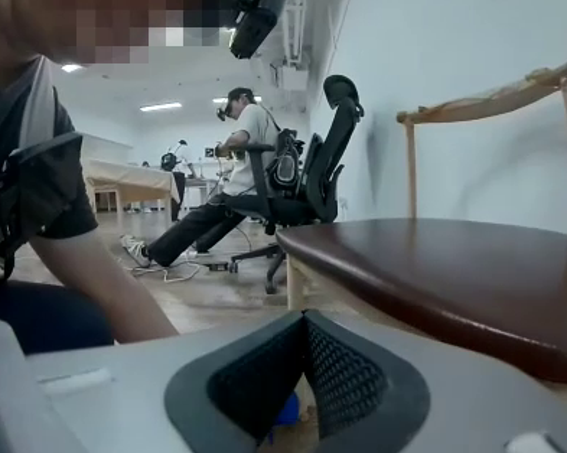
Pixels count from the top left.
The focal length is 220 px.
[request] the spot at <279, 211> or the seat at <466, 277> nearer to camera
[reply] The seat at <466, 277>
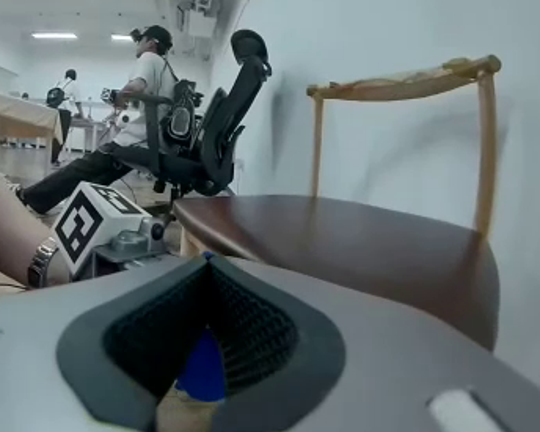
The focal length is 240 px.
[request] the office chair at <222, 124> or the spot at <225, 30> nearer to camera
[reply] The office chair at <222, 124>
